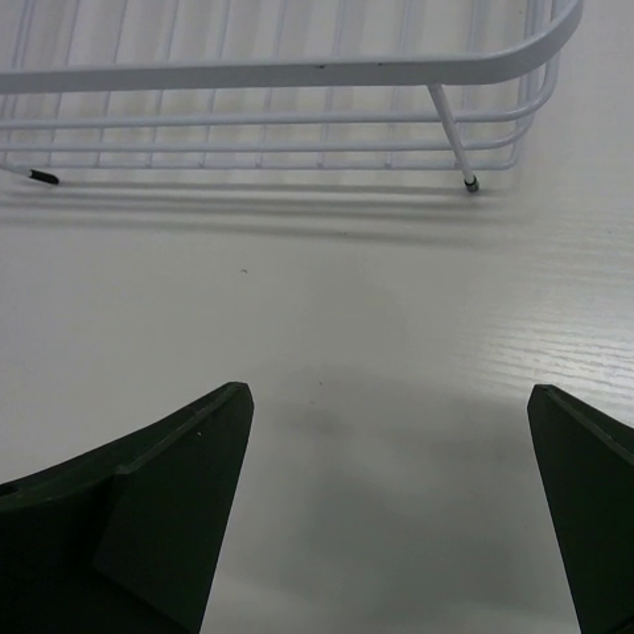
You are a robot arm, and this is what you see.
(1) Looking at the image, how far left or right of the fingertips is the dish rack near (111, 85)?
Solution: left 7.4cm
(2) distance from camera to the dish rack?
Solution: 14.0cm
